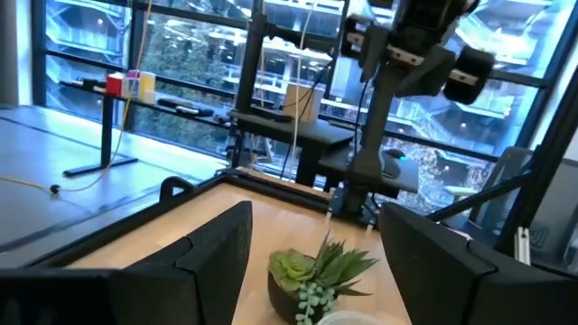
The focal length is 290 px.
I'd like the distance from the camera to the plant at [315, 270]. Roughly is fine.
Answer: It's roughly 0.4 m from the lens.
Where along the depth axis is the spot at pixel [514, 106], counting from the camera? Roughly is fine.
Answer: I'd estimate 2.8 m.
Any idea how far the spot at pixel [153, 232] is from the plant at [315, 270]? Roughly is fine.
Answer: That's roughly 0.3 m.
